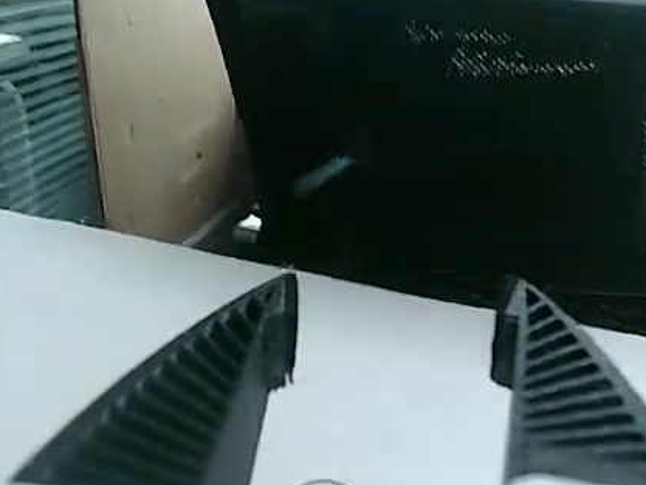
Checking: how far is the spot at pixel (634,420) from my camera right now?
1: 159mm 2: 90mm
2: 90mm
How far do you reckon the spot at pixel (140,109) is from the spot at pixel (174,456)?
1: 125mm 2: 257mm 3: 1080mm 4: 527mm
3: 1080mm
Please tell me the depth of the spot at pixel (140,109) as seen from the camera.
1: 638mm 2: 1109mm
2: 1109mm
